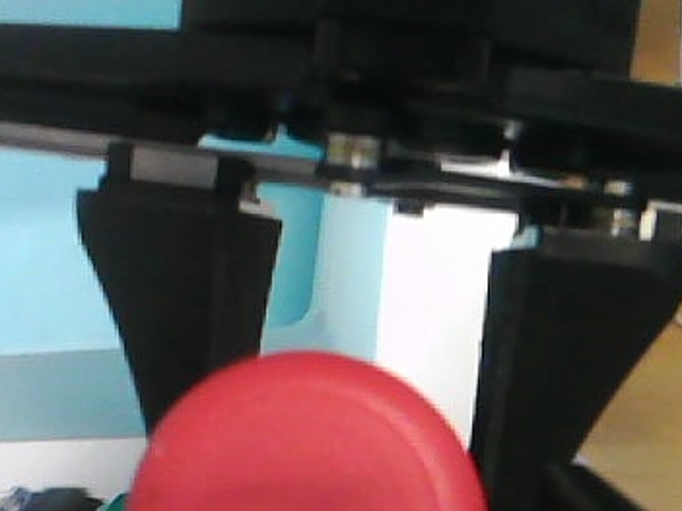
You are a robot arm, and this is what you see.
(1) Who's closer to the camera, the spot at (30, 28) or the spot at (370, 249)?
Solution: the spot at (30, 28)
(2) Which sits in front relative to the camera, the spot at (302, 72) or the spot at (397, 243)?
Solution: the spot at (302, 72)
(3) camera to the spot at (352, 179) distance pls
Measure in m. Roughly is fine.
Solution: about 0.14 m
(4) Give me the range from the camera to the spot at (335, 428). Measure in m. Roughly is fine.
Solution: about 0.10 m
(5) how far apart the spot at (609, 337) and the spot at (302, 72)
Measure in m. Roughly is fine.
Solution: about 0.06 m
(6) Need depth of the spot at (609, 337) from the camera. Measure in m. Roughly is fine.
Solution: about 0.13 m
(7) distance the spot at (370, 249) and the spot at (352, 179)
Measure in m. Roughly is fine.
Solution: about 0.30 m
